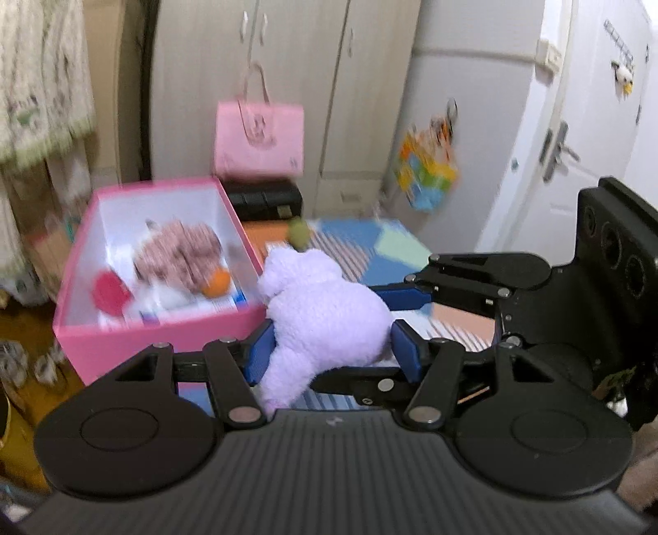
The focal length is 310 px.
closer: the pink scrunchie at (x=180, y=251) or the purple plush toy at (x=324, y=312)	purple plush toy
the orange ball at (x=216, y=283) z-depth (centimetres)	36.9
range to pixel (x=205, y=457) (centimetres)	4.5
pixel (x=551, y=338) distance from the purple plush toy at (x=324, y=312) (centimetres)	11.6
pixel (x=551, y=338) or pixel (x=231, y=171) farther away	pixel (x=231, y=171)
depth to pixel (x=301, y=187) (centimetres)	130.2
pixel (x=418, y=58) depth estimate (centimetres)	115.1
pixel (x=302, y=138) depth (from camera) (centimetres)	104.9
